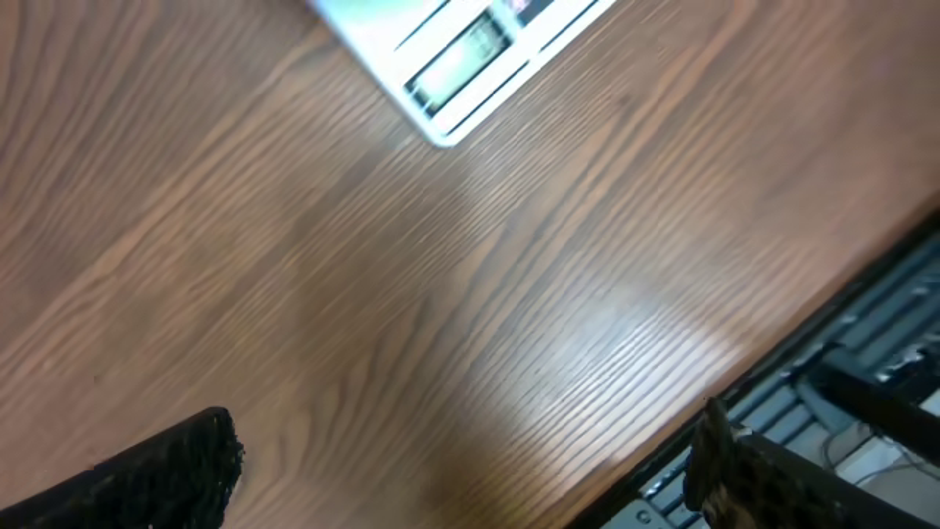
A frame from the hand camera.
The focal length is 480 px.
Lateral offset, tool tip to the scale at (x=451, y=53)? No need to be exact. Looks like 0.01 m left.
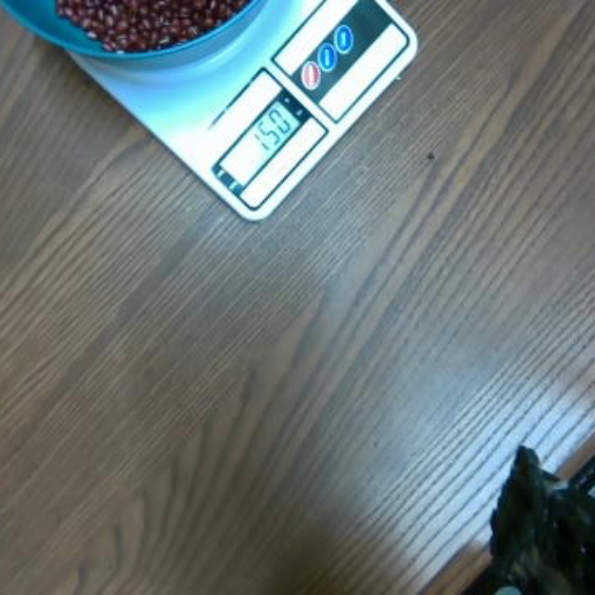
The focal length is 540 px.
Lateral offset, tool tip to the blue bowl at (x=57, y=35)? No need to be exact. Looks like 0.10 m left.
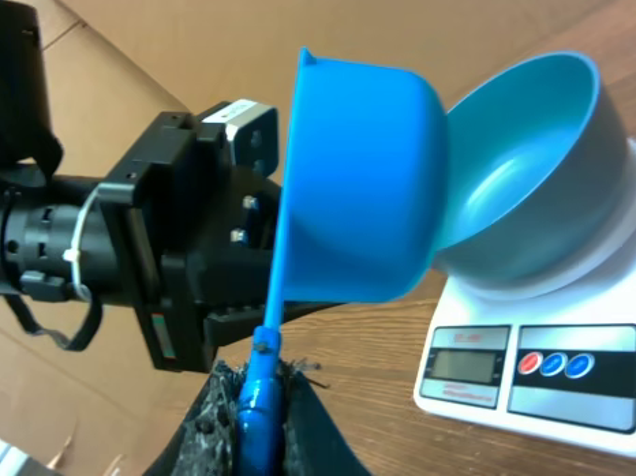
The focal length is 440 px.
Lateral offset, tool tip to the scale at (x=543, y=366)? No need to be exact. Looks like 0.16 m right.
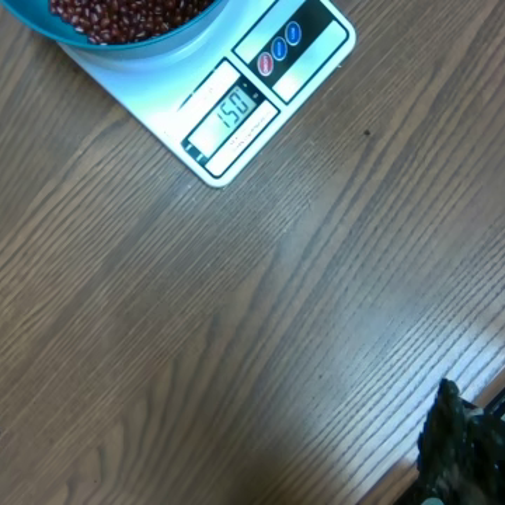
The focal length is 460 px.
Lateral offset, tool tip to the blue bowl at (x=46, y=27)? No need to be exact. Looks like 0.10 m left.
